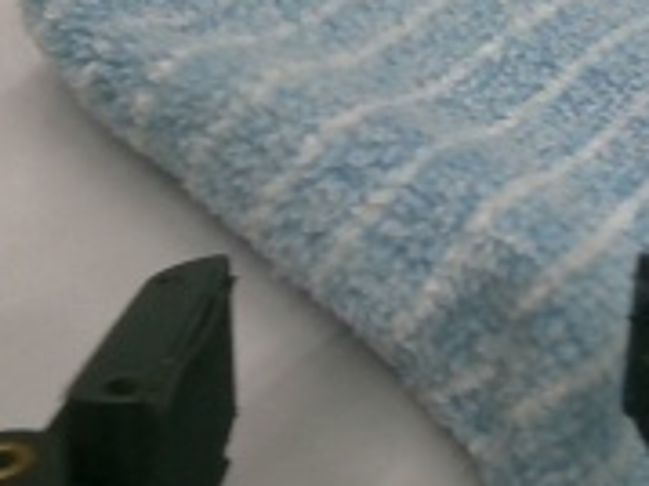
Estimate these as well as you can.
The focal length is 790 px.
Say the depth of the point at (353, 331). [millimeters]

About 143 mm

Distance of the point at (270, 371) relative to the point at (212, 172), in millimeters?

About 36 mm

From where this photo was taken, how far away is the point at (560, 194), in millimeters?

About 140 mm

